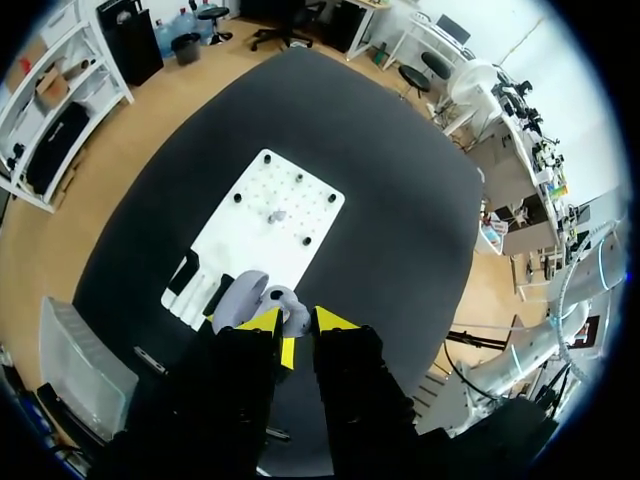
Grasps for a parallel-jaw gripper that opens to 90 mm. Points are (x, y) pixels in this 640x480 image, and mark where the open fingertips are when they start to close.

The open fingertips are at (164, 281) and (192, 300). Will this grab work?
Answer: Yes

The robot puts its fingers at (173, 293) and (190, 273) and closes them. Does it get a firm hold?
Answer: No

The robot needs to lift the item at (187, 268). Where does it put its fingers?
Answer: [[177, 264], [199, 282]]

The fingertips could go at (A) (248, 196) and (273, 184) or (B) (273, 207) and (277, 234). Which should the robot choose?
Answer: B

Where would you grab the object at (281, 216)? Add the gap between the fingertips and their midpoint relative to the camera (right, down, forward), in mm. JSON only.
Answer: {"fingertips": [[275, 209], [278, 231]], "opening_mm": 33, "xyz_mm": [-42, -19, 302]}

